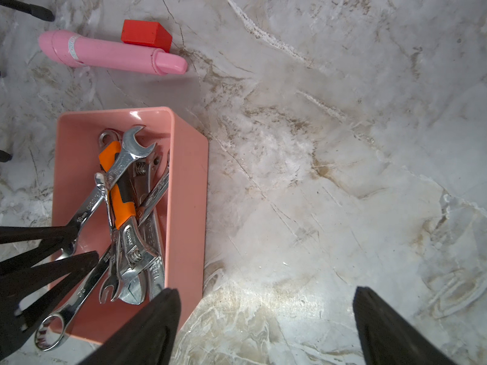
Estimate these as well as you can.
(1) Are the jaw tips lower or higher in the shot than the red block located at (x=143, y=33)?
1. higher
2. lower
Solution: 2
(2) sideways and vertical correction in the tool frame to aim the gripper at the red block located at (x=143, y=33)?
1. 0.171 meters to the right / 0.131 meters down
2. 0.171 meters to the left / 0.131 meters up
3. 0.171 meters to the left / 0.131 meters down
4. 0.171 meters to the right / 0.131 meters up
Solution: 2
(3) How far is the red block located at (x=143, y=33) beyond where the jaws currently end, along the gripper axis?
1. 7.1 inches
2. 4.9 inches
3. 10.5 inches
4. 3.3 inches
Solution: 3
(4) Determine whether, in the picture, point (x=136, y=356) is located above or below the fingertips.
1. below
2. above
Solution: 1
